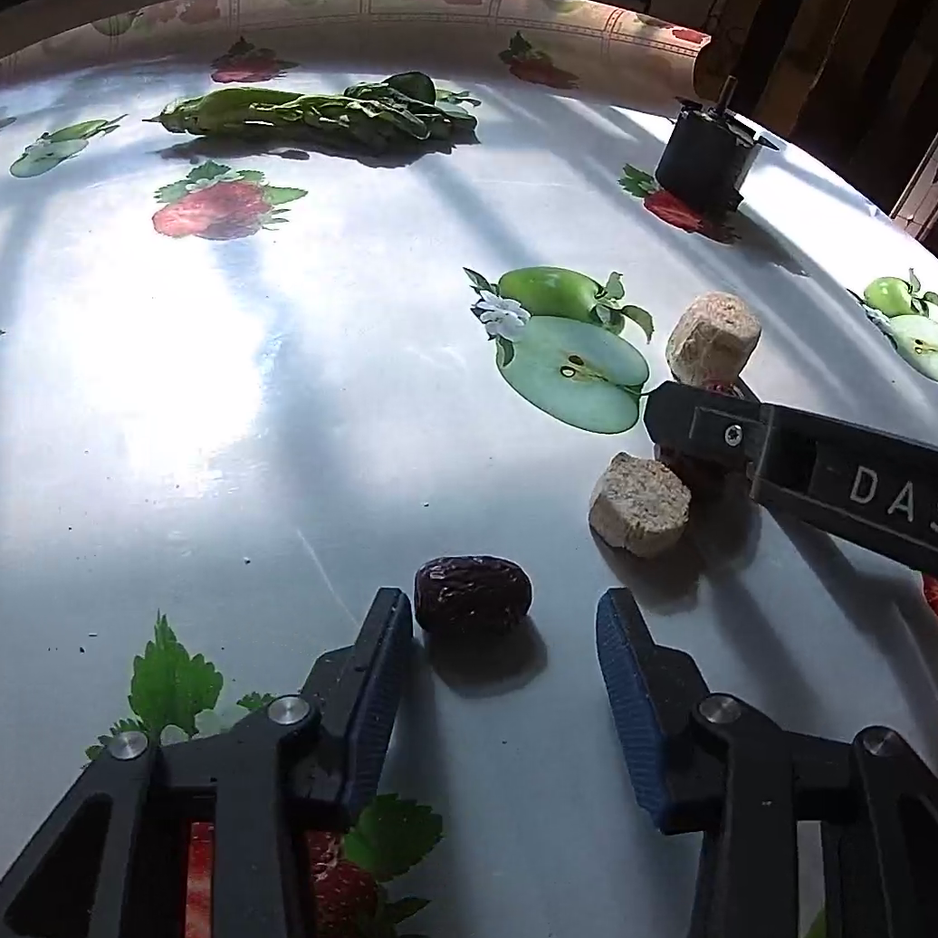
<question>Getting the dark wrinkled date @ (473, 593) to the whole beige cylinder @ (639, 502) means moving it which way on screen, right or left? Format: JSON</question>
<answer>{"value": "right"}</answer>
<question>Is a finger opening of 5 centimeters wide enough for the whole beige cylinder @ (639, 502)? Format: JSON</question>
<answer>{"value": true}</answer>
